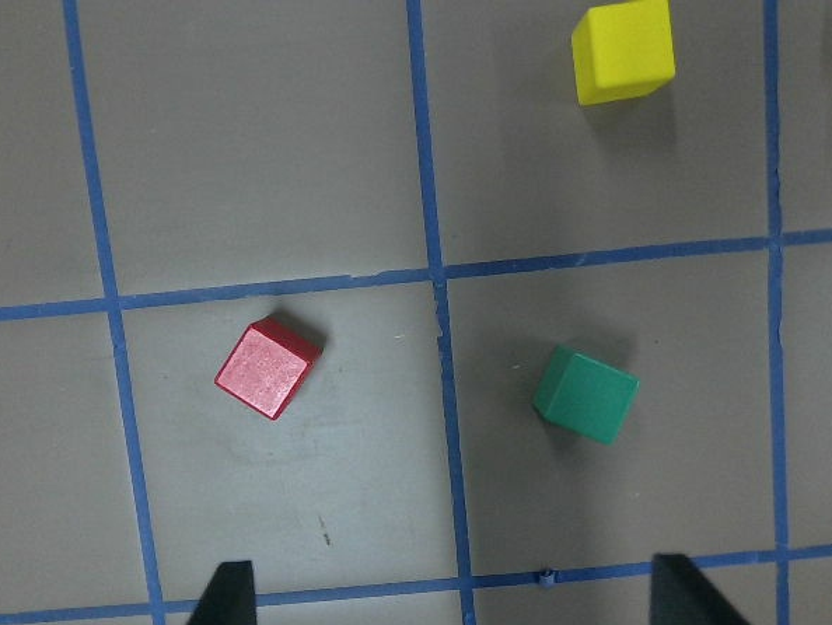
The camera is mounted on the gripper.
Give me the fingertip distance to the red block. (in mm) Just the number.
290

